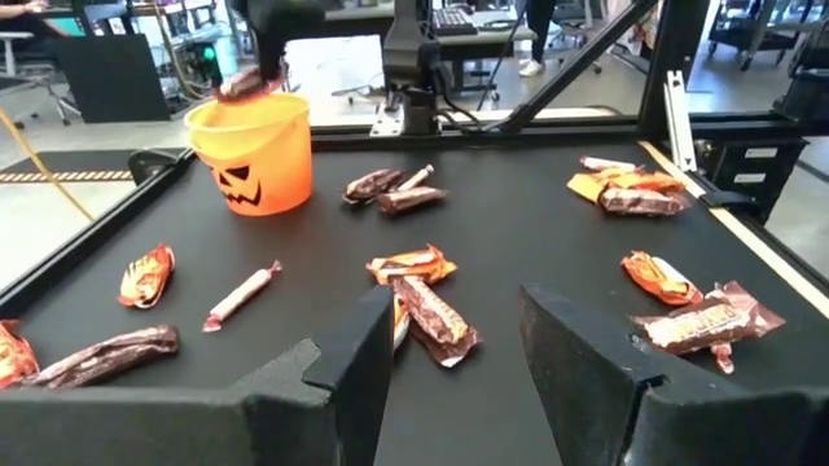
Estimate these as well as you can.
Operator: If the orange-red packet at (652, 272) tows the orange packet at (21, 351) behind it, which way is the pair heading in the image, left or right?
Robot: right
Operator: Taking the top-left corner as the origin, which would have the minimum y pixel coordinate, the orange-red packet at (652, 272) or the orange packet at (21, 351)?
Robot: the orange-red packet
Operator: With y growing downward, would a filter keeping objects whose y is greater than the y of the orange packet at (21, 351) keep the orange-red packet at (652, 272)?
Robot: no
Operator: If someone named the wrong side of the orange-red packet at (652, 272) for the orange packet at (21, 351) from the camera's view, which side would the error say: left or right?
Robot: right
